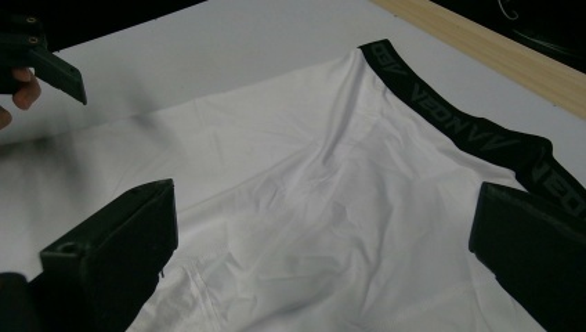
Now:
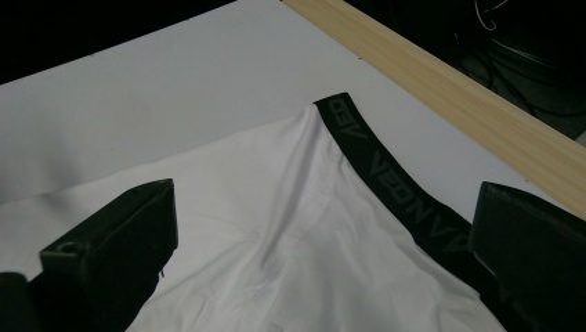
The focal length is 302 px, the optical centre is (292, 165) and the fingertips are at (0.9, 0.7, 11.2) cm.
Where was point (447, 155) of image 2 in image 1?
[479, 86]
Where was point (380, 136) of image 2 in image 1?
[418, 72]
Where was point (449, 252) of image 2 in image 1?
[486, 150]
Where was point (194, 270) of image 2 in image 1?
[265, 168]
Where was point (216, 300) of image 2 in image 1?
[286, 189]
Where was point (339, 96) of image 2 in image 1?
[380, 42]
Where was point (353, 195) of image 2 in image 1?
[397, 115]
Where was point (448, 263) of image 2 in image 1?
[486, 156]
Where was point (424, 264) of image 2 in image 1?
[465, 160]
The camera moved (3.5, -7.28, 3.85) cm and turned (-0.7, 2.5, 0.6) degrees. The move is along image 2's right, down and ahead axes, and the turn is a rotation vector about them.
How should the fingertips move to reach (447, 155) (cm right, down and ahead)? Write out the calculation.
Match in image 1: (479, 86)
Lens distortion: small
Without the rotation = (479, 86) rotated by (0.7, -2.5, -0.6) degrees = (461, 82)
Disparity in y = 82 − 155 = -73 px
Pixels from centre = 82 − 165 = -83 px
Depth = (focal length × move down − pixels from centre × move ahead) ÷ disparity = (302 × (-7.28) − (-83) × 3.85) ÷ (-73) = (-2198.56 − (-319.55)) ÷ (-73) = -1879.01 ÷ (-73) = 25.7 cm
Right of the camera = (x − centre x) × depth ÷ focal length = (447 − 292) × 25.7 ÷ 302 = 13.2 cm
Down from the camera = (y − centre y) × depth ÷ focal length = (155 − 165) × 25.7 ÷ 302 = -0.9 cm
From the fingertips = (right, down, depth) − fingertips = (13.2, -0.9, 25.7) − (0.9, 0.7, 11.2) = (12.3, -1.6, 14.5) cm
Between the fingers? no
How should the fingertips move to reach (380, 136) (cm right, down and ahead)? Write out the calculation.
Match in image 1: (418, 72)
Lens distortion: small
Without the rotation = (418, 72) rotated by (0.7, -2.5, -0.6) degrees = (402, 68)
Disparity in y = 68 − 136 = -68 px
Pixels from centre = 68 − 165 = -97 px
Depth = (focal length × move down − pixels from centre × move ahead) ÷ disparity = (302 × (-7.28) − (-97) × 3.85) ÷ (-68) = (-2198.56 − (-373.45)) ÷ (-68) = -1825.11 ÷ (-68) = 26.8 cm
Right of the camera = (x − centre x) × depth ÷ focal length = (380 − 292) × 26.8 ÷ 302 = 7.8 cm
Down from the camera = (y − centre y) × depth ÷ focal length = (136 − 165) × 26.8 ÷ 302 = -2.6 cm
From the fingertips = (right, down, depth) − fingertips = (7.8, -2.6, 26.8) − (0.9, 0.7, 11.2) = (6.9, -3.3, 15.6) cm
Between the fingers? no
